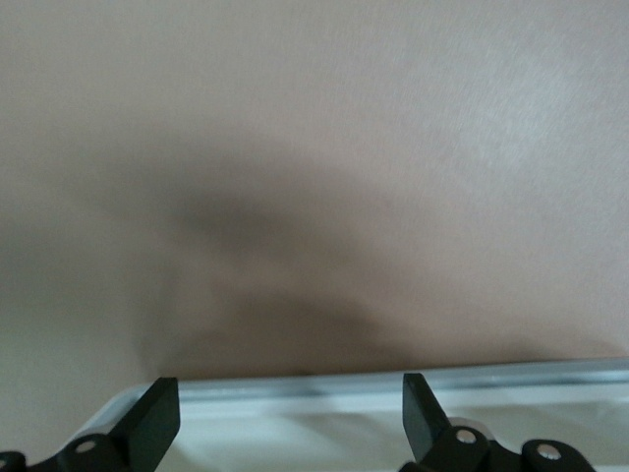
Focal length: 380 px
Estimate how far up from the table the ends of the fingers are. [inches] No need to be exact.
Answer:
2
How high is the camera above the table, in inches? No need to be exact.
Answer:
7
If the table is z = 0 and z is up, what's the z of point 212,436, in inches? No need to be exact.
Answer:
1
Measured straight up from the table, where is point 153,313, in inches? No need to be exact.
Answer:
0
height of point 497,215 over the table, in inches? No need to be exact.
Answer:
0
